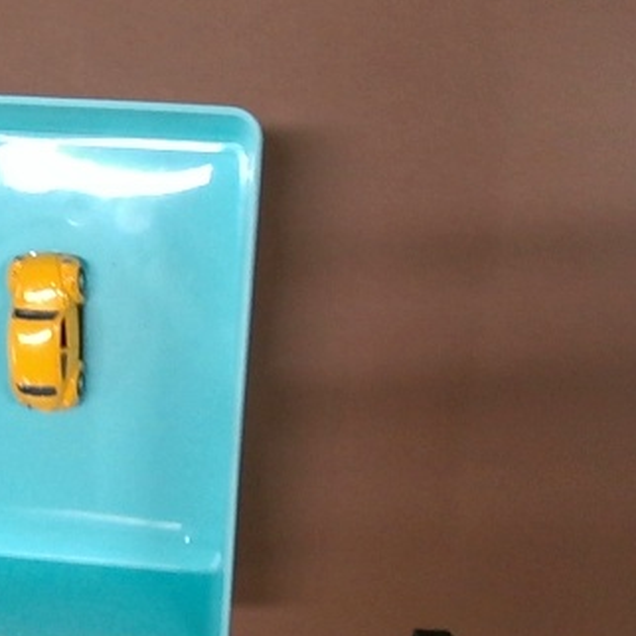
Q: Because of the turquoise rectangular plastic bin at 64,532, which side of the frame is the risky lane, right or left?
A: Left
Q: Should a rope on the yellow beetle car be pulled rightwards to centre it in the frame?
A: Yes
